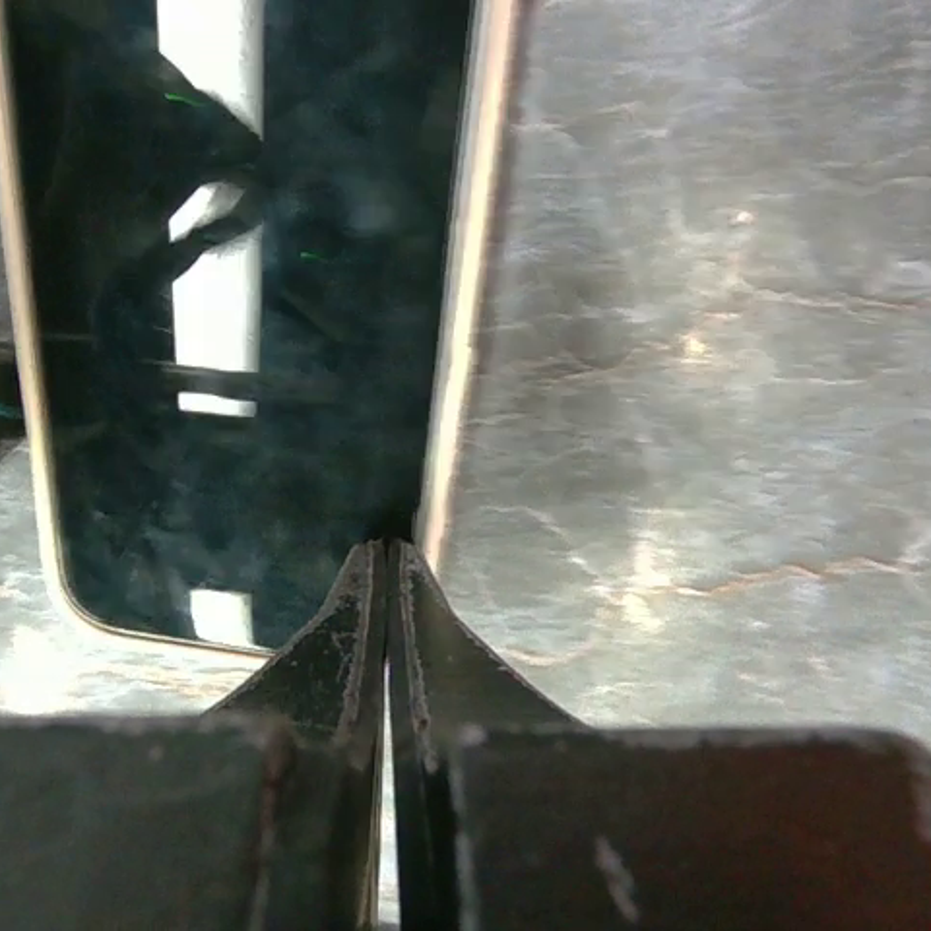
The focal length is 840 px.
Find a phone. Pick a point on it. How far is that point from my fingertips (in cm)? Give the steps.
Where the fingertips would meet: at (386, 566), depth ≈ 14.9 cm
Phone: at (227, 130), depth ≈ 13.1 cm
Forward = object depth - fingertip depth = 13.1 - 14.9 = -1.8 cm
Right of the fingertips ≈ -2.5 cm
Down from the fingertips ≈ -7.1 cm
Straight-line distance = sqrt(forward^2 + right^2 + down^2) = sqrt((-1.8)^2 + (-2.5)^2 + (-7.1)^2) = 7.7 cm
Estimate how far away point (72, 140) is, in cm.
13.6
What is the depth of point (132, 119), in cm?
13.3
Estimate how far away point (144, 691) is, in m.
0.187
